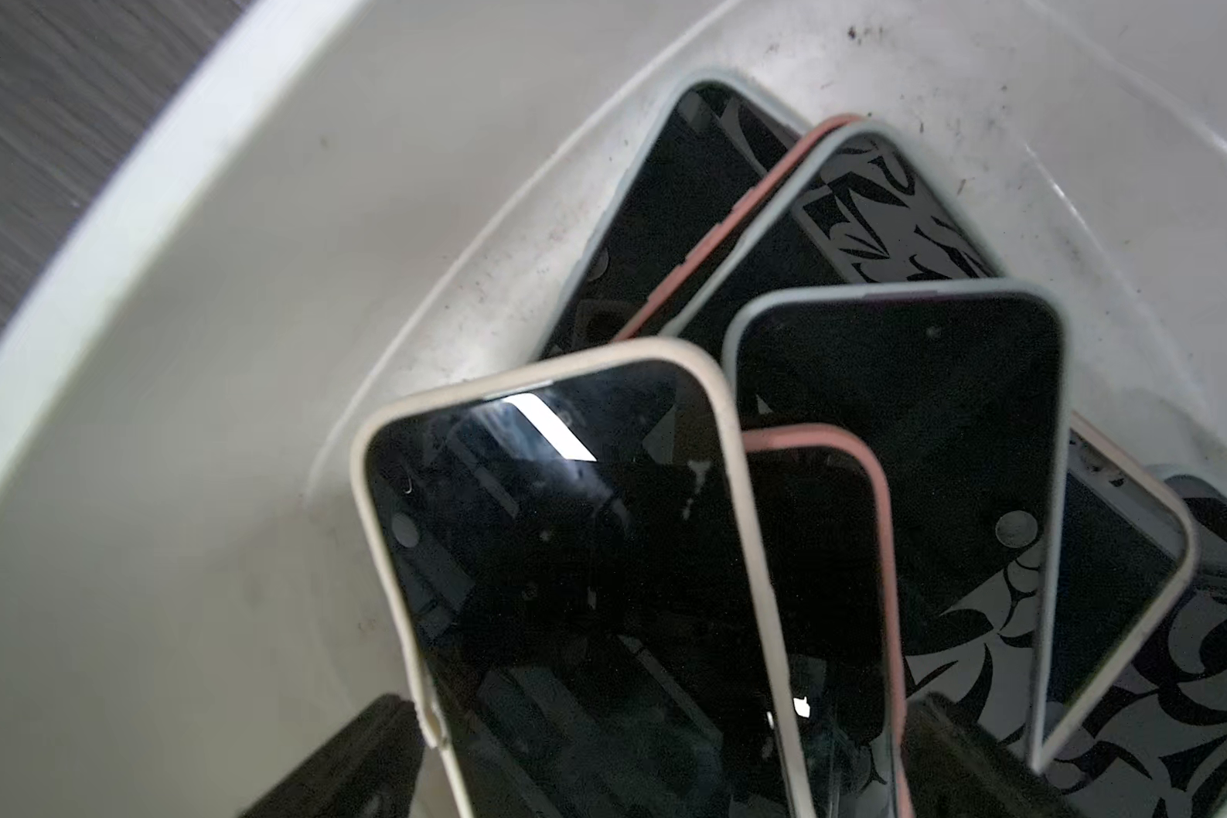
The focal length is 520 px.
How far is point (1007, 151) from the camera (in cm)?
14.8
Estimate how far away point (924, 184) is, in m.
0.12
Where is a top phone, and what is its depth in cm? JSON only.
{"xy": [726, 133], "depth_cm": 12.9}
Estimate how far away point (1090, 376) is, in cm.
16.2
